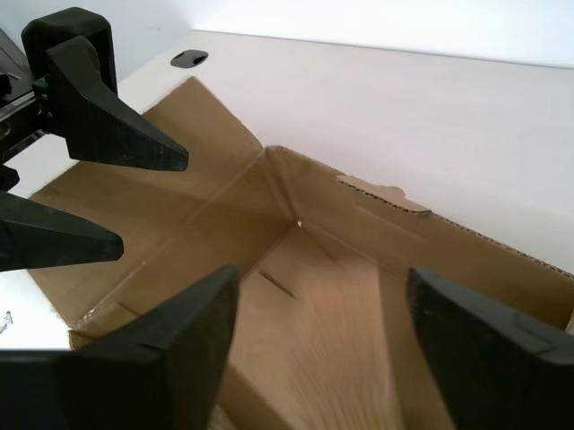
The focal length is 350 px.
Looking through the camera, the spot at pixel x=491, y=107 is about 402 millimetres away.
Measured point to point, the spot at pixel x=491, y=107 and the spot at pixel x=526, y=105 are 35 millimetres apart.
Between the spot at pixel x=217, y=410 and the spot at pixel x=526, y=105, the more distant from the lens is the spot at pixel x=526, y=105.
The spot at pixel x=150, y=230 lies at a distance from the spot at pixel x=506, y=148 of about 350 millimetres.
